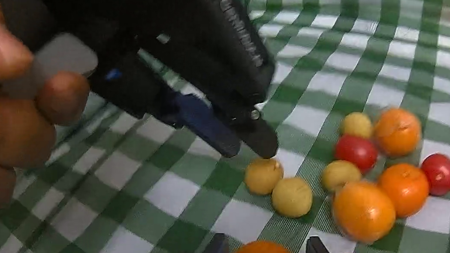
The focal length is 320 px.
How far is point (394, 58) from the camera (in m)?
0.349
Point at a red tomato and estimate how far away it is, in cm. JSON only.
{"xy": [438, 167], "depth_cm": 21.2}
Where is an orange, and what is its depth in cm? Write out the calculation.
Position in the image: (364, 213)
Edge pixels: (341, 230), (384, 194)
Size in pixels = sqrt((384 - 341)^2 + (230 - 194)^2) = 56 px
Actual size: about 3.6 cm
Distance from the camera = focal length * actual size / size in pixels = 320 * 3.6 / 56 = 20.6 cm
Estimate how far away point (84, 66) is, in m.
0.099
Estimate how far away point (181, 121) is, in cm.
18.1
